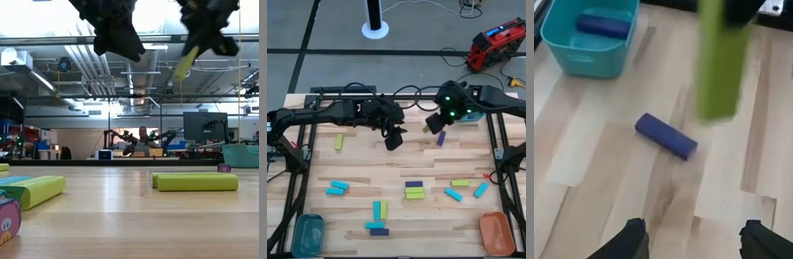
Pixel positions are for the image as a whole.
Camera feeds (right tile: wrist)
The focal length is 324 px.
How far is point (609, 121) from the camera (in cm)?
40.7
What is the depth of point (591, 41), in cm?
46.4
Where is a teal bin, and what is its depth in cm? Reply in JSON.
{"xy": [591, 38], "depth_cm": 46.6}
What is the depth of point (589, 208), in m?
0.356
